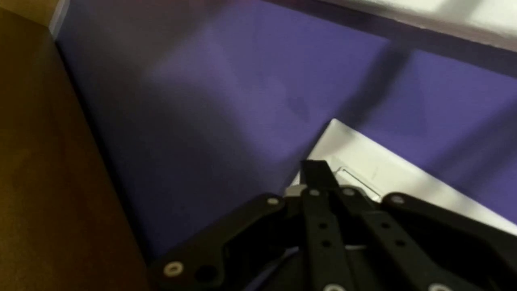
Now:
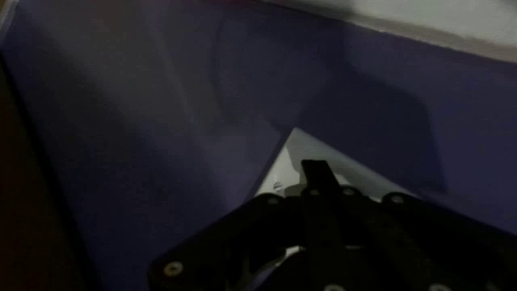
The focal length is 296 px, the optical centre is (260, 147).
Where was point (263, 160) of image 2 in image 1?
[302, 148]
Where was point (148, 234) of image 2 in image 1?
[195, 211]
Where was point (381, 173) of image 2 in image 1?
[414, 164]
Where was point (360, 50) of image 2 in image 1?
[399, 46]
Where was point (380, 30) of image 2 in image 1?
[420, 27]
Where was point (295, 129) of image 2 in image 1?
[333, 120]
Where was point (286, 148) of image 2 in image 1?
[324, 138]
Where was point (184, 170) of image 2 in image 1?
[228, 155]
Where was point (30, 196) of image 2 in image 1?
[91, 174]
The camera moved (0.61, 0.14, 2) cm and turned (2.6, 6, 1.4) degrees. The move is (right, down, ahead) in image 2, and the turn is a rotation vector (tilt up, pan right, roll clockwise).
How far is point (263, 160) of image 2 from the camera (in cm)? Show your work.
Same point in image 1: (302, 148)
Lens distortion: small
Without the rotation = (302, 148) rotated by (-2.6, -6, -1.4) degrees = (271, 161)
Disparity in x = 271 - 263 = 8 px, too small to triangulate
Depth: about 20.6 cm
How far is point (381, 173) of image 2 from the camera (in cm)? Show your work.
Same point in image 1: (414, 164)
Lens distortion: small
Without the rotation = (414, 164) rotated by (-2.6, -6, -1.4) degrees = (377, 173)
Disparity in x = 377 - 381 = -4 px, too small to triangulate
Depth: about 15.8 cm
